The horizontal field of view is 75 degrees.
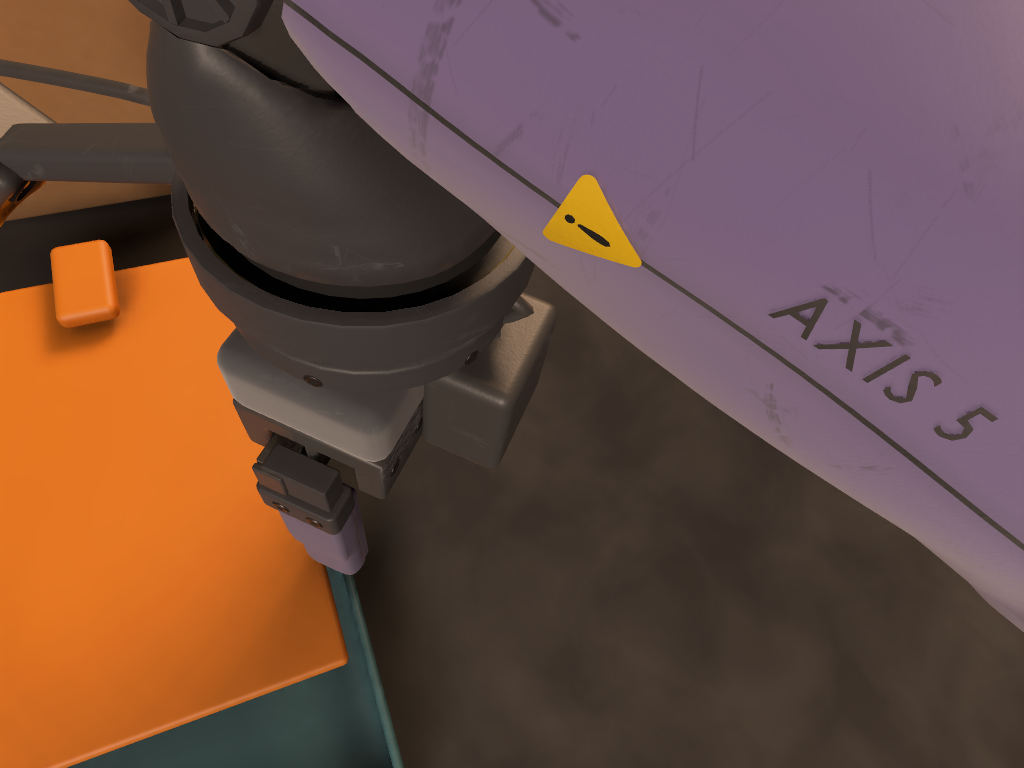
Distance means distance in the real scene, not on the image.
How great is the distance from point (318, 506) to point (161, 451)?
0.329 feet

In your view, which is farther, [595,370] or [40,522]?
[595,370]

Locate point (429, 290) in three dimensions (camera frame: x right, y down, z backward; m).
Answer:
(-0.015, -0.017, -0.121)

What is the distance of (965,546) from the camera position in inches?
3.10

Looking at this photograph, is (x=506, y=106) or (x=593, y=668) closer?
(x=506, y=106)

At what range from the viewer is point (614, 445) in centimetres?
30.5

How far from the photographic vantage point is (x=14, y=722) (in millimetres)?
188

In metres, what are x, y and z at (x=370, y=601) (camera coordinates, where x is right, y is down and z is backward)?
(-0.055, 0.084, -0.259)

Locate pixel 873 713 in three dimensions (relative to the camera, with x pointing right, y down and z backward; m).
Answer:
(0.142, 0.129, -0.263)

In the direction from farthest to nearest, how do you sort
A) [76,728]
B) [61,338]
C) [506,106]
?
1. [61,338]
2. [76,728]
3. [506,106]

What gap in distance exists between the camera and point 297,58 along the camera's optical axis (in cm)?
7.6

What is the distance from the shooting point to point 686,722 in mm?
253

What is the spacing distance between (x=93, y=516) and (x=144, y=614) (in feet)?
0.124

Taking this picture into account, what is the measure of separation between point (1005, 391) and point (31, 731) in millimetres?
240

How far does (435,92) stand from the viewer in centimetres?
6.5

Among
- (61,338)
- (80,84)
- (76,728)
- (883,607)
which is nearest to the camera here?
(80,84)

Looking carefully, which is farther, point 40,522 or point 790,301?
point 40,522

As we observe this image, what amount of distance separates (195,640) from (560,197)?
7.71 inches

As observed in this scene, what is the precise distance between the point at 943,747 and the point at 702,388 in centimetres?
26.7

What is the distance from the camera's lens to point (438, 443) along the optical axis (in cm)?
17.1

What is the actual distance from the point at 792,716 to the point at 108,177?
0.283 meters

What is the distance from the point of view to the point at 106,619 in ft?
0.668

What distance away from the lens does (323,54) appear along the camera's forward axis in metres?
0.068
